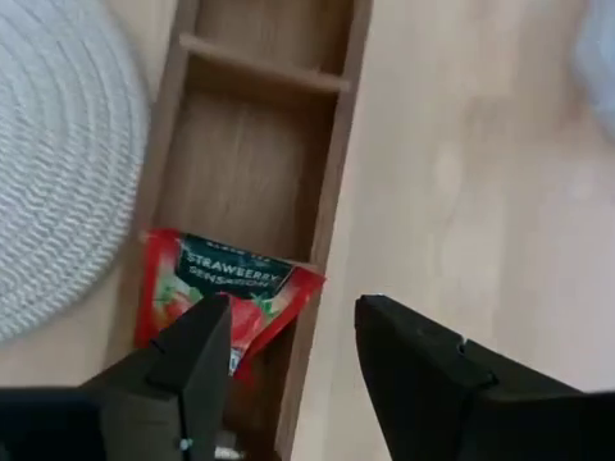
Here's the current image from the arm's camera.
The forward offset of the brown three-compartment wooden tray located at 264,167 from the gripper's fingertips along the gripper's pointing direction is 10.2 centimetres.
